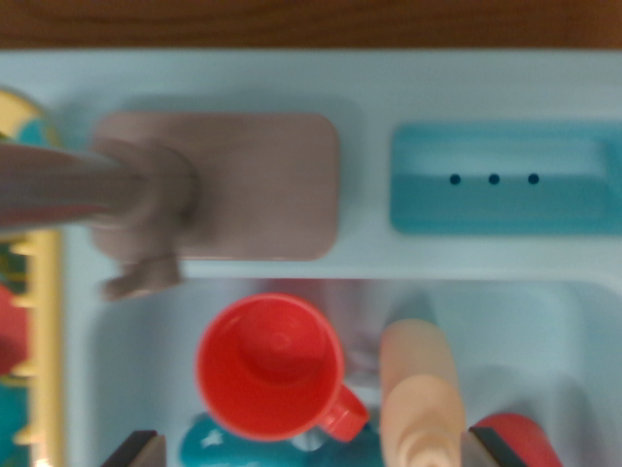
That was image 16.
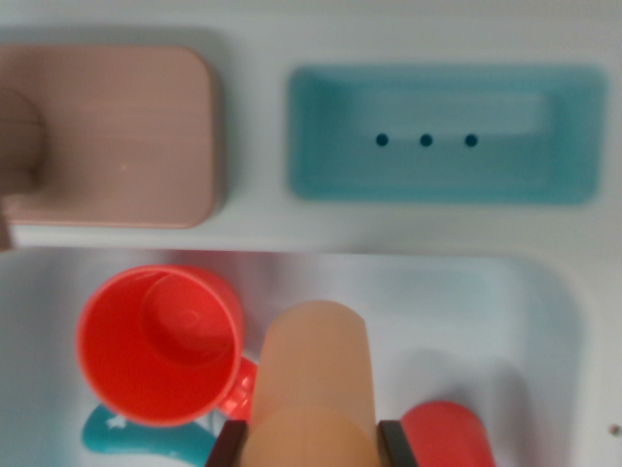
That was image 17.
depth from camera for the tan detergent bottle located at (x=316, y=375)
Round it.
Approximately 14 cm.

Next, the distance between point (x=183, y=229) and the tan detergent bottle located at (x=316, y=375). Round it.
Estimated: 7 cm.

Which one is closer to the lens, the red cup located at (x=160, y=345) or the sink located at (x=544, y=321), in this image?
The sink is closer to the camera.

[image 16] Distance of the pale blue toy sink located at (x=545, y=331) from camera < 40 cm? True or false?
True.

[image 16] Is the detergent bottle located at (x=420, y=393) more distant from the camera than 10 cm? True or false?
True.

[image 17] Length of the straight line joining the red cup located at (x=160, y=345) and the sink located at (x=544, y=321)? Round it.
Estimated: 15 cm.

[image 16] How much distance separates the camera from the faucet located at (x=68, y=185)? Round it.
Estimated at 12 cm.

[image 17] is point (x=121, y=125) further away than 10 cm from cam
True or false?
True.

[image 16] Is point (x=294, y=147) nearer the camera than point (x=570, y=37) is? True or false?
True.

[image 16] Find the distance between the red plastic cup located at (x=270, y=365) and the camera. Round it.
I'd estimate 27 cm.

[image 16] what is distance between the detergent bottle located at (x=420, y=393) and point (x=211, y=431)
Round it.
~11 cm

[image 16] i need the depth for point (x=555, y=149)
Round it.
Maybe 24 cm.

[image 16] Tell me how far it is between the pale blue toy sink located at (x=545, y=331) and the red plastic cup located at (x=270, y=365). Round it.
I'd say 13 cm.

